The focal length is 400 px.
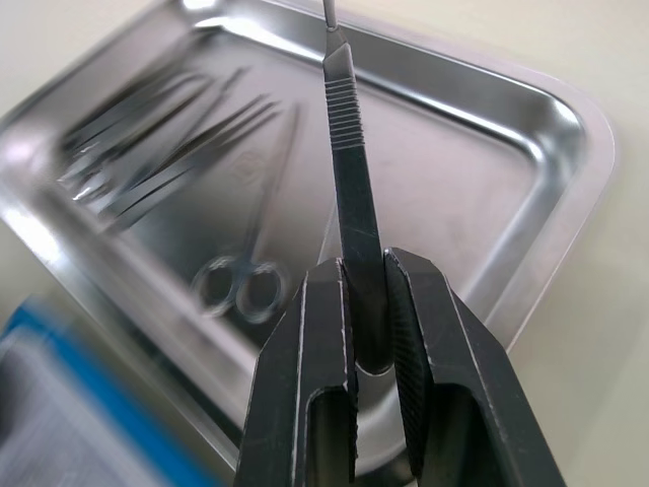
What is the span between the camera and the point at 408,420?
0.069m

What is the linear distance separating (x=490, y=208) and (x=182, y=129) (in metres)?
0.185

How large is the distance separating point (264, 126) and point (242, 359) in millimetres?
138

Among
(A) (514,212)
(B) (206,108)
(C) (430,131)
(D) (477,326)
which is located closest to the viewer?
(D) (477,326)

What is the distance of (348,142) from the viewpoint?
106 mm

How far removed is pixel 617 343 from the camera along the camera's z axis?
0.139 meters

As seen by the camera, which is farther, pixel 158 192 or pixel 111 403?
pixel 158 192

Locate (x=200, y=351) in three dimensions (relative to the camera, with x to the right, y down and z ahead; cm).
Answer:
(-5.2, 4.7, 17.0)

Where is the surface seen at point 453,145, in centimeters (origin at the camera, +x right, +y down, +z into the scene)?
(6.9, -4.9, 20.7)

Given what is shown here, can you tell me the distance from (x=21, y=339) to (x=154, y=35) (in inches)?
8.46

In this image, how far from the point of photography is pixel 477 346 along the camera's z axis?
63mm

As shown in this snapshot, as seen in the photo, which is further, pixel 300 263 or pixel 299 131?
pixel 299 131

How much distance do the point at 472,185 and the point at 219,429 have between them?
15.5 centimetres

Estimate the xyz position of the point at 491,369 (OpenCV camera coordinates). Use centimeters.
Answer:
(2.6, 2.0, 6.0)

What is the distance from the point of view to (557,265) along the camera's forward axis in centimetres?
15.3

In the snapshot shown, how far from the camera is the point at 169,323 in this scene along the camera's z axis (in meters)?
0.178

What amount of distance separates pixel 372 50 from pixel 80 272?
7.95 inches

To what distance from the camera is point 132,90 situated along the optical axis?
269 mm

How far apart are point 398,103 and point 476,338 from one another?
7.48 inches

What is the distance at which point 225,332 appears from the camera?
172mm

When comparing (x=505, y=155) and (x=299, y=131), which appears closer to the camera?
(x=505, y=155)

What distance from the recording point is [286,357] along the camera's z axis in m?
0.063

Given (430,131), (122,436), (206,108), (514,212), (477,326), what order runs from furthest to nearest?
(206,108), (430,131), (514,212), (122,436), (477,326)
